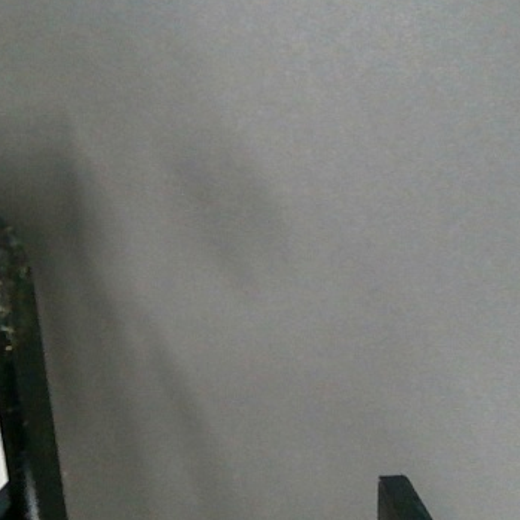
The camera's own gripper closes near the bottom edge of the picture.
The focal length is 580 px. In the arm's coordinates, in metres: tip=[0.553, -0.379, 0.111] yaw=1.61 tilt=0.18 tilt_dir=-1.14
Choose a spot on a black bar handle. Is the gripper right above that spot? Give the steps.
Black bar handle: at (21, 380)
Going straight down, the gripper lands at: (268, 384)
Gap right in the picture ≈ -0.031 m
Gap up in the picture ≈ 0.051 m
Picture right, in the arm's axes = (cos(yaw), sin(yaw)) = (cos(1.61), sin(1.61)) = (-0.039, 0.999)
Picture up, in the arm's axes = (-sin(yaw), cos(yaw)) = (-0.999, -0.039)
Move = gap right × picture right + gap up × picture up = -0.031 × (-0.039, 0.999) + 0.051 × (-0.999, -0.039) = (-0.050, -0.033) m
Goal = tip + move = (0.553, -0.379) + (-0.050, -0.033) = (0.503, -0.412) m
Length of the move = √((-0.050)² + (-0.033)²) = 0.060 m
Lined up (within 0.02 m)? 0.060 ≥ 0.02, so no
